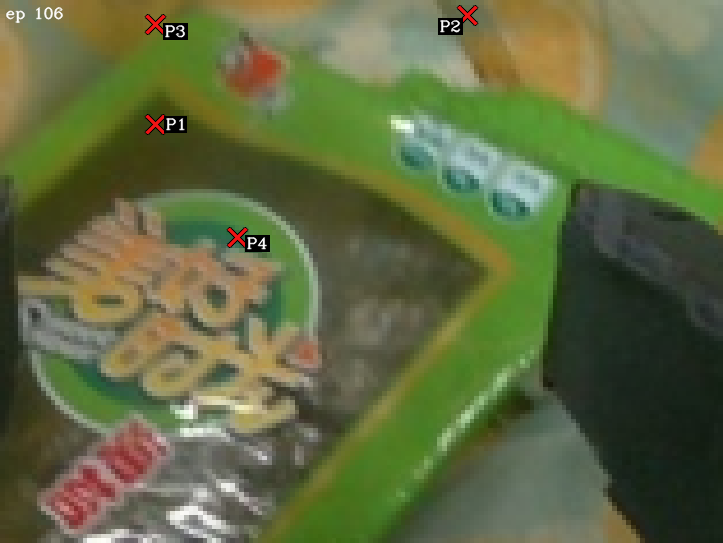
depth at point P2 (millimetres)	207
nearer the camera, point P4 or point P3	point P4
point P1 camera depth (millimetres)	187
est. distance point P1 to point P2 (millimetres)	69
